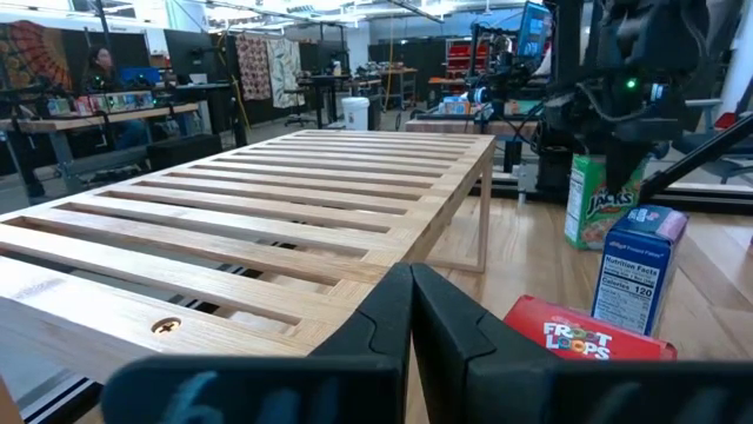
<question>If you were moving the red box @ (573, 335) instead, would you move it left or right, as the camera sees it, to put it dead centre?</question>
<answer>Left</answer>
<question>If the red box @ (573, 335) slid sideways at a constant speed, which way, right or left, would get it out of the photo later?</question>
<answer>Left</answer>
